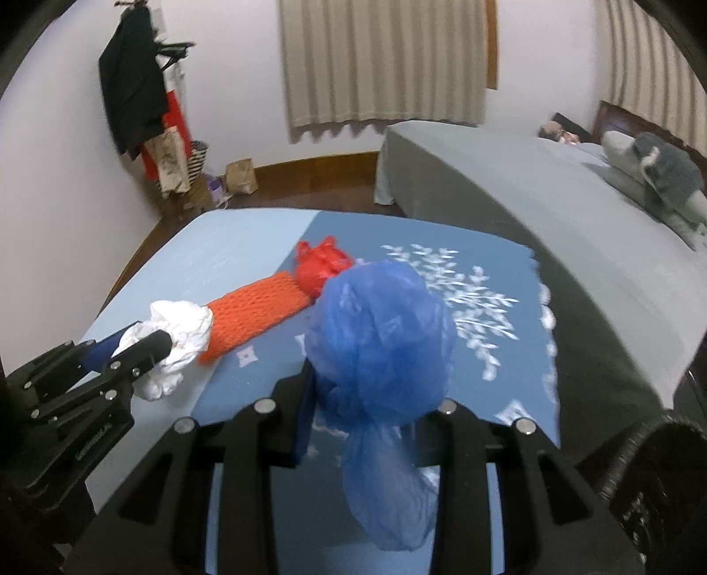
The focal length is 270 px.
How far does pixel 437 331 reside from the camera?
79 millimetres

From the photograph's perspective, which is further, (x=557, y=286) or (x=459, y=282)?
(x=557, y=286)

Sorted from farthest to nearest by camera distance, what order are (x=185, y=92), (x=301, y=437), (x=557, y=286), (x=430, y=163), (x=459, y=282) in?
(x=185, y=92) > (x=430, y=163) > (x=557, y=286) > (x=459, y=282) > (x=301, y=437)

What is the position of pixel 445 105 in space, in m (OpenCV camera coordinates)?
(0.698, -1.447, 1.665)

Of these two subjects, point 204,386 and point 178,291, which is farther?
point 178,291

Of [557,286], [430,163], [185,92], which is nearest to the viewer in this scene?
[557,286]

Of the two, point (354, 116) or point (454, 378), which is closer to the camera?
point (454, 378)

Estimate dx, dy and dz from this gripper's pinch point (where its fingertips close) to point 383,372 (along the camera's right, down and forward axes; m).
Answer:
(0.007, -0.011, -0.049)

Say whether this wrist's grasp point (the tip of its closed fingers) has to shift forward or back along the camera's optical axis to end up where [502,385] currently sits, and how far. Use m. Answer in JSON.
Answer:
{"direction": "forward", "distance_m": 0.066}

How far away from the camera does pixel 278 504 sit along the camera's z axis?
0.452ft

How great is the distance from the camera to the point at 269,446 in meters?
0.065

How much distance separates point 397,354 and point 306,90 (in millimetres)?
2007

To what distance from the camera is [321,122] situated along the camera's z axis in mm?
1647

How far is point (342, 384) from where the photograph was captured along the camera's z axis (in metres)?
0.089

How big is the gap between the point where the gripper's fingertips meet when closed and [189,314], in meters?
0.121

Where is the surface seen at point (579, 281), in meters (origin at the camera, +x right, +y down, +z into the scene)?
(0.423, -0.017, 0.383)

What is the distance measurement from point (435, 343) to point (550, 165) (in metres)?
1.305

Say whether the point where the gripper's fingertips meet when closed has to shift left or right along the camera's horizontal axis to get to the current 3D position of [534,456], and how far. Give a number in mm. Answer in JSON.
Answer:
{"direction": "right", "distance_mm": 47}

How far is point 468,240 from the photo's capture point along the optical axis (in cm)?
35.0

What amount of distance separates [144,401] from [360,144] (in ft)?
6.908

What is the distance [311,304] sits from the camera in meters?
0.274

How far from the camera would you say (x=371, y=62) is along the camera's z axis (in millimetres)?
1392

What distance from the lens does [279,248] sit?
0.353 metres

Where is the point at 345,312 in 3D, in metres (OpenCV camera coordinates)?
(-0.004, 0.007, 0.090)

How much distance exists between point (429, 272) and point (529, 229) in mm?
396

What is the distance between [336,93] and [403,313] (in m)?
1.987

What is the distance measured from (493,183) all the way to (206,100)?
6.444 feet
